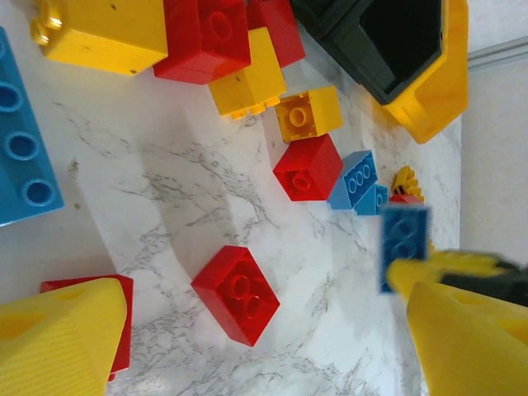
**How long is the red brick at [236, 292] at its longest point?**
5.2 centimetres.

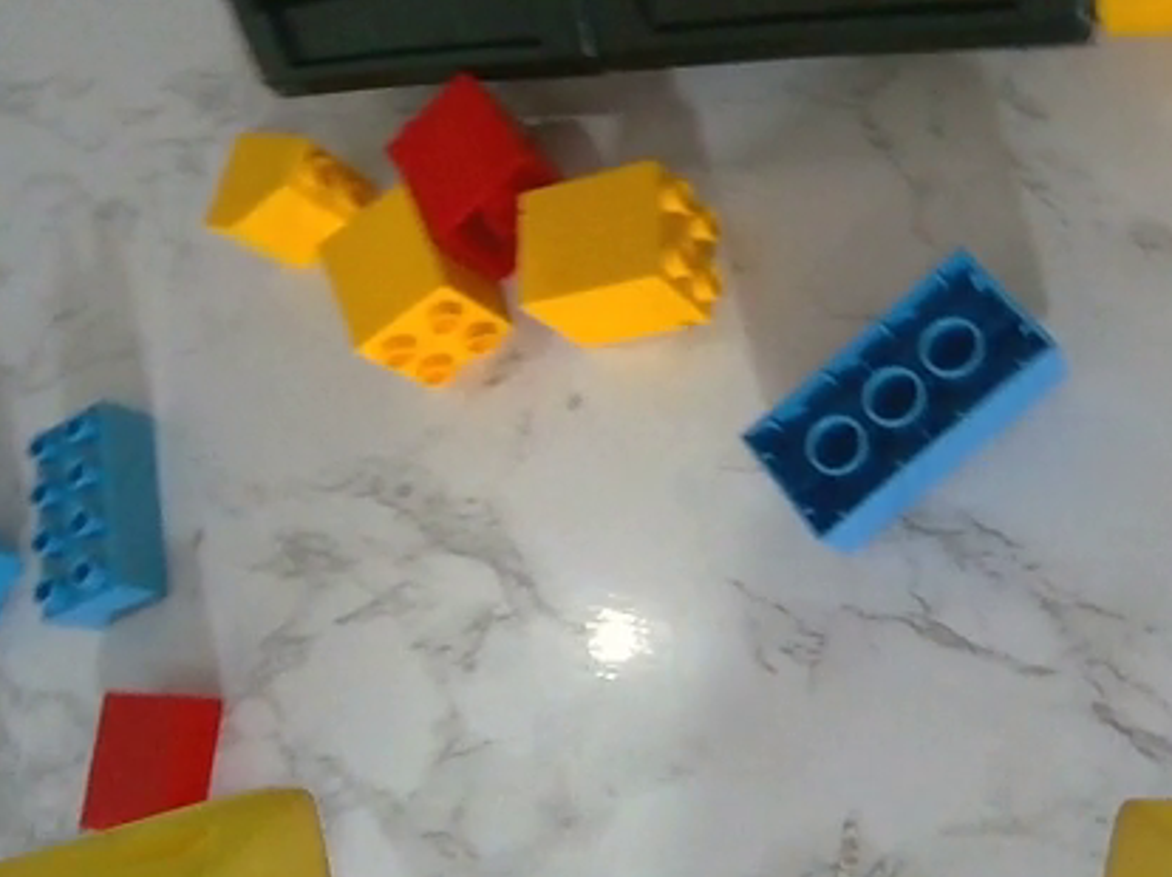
**How long is the lego at [904, 434] at its longest point?**
6.4 centimetres.

